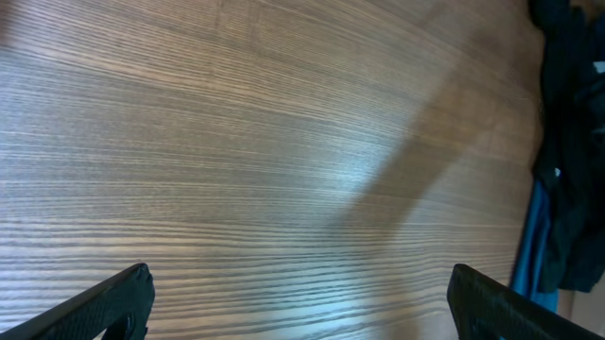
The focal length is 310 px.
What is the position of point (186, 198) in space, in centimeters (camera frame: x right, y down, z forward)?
(-10.8, 2.6, 28.3)

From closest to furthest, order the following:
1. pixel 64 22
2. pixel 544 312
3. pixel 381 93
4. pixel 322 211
pixel 544 312 < pixel 64 22 < pixel 322 211 < pixel 381 93

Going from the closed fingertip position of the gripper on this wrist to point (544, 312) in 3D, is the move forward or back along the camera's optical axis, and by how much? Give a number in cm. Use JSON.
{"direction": "back", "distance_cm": 3.1}

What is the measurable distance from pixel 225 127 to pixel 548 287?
2.376ft

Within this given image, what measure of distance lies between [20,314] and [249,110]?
245 millimetres

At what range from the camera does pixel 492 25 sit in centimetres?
49.4

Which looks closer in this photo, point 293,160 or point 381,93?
point 293,160

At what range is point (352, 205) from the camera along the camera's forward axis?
0.381 metres

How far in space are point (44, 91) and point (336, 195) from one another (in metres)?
0.286

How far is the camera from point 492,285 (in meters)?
0.076

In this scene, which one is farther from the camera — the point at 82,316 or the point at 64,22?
the point at 64,22

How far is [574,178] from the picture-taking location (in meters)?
0.596

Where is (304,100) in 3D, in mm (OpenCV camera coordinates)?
(2, -77, 335)

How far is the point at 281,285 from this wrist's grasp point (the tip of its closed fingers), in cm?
26.4

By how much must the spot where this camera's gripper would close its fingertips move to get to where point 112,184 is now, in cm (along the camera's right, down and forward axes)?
(-15.8, -2.2, 15.7)

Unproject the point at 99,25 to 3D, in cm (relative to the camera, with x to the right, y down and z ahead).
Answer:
(-16.0, -11.4, 23.9)

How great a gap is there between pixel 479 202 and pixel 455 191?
0.075m

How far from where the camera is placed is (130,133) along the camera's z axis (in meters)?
0.256

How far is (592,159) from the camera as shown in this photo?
589 mm

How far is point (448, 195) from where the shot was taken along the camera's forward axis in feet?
1.561

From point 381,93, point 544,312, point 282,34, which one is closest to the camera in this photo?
point 544,312

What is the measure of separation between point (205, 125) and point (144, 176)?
7.0 cm

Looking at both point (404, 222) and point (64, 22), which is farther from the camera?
point (404, 222)

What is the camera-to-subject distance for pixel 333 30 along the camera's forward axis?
34.5cm

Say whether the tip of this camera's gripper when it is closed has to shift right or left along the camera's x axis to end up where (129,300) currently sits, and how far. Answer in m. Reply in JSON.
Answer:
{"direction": "left", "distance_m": 0.046}

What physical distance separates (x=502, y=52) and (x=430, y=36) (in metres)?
0.183

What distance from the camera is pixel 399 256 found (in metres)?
0.433
